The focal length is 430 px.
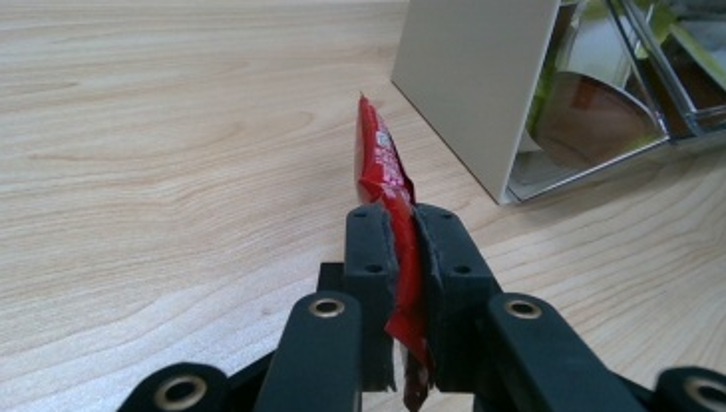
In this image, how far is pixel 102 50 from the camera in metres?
0.264

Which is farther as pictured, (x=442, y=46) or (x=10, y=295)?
(x=442, y=46)

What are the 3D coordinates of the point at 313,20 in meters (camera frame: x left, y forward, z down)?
(0.040, 0.345, -0.147)

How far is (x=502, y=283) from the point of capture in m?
0.198

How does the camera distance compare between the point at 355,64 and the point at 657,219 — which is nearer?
the point at 657,219

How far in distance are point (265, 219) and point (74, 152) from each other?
0.098 metres

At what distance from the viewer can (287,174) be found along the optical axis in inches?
8.72

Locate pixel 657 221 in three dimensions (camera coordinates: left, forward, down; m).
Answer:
(-0.170, 0.250, 0.009)

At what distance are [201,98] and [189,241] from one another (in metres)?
0.105

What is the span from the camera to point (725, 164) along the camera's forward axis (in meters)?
0.308

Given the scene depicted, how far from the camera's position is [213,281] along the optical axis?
0.172 m

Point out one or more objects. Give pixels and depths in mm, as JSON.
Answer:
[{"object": "stick", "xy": [382, 162], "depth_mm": 136}]

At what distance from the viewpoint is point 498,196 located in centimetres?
23.3

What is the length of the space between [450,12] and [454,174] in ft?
0.287

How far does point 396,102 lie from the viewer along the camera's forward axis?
0.286 metres

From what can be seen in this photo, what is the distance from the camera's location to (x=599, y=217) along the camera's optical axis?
242 mm

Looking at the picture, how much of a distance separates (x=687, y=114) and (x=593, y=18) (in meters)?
0.055
